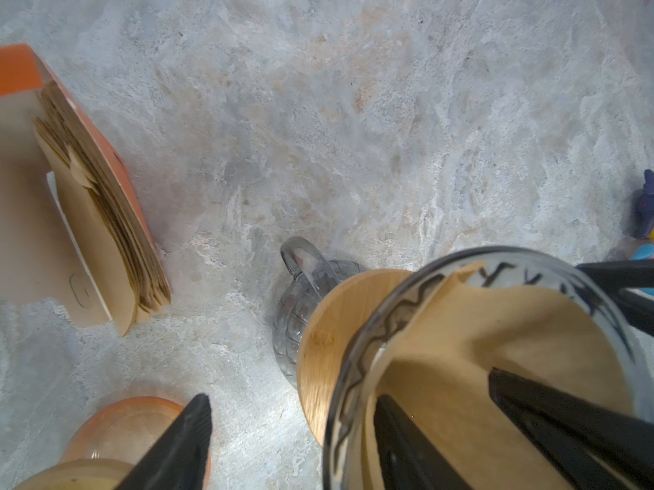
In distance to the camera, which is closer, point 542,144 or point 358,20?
point 358,20

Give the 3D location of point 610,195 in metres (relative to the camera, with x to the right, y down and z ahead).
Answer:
(0.319, -0.052, 0.354)

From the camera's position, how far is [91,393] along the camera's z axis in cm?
19.1

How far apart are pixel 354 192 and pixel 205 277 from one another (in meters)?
0.151

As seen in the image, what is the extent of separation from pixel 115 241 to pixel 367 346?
5.75 inches

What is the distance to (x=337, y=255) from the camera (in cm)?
25.4

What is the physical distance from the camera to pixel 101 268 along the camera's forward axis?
0.549ft

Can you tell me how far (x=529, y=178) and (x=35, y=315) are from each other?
46.9 centimetres

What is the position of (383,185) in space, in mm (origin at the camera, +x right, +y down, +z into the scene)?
(51, -52, 270)

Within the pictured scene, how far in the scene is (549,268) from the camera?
9.1 centimetres

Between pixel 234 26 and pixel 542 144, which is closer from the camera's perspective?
pixel 234 26

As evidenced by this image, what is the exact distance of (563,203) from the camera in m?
0.334

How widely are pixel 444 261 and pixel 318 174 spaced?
0.602ft

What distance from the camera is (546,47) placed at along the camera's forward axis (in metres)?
0.330

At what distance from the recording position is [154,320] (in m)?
0.206

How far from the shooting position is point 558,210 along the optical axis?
1.088ft

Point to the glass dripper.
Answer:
(351, 360)

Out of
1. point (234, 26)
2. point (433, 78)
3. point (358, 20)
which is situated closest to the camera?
point (234, 26)
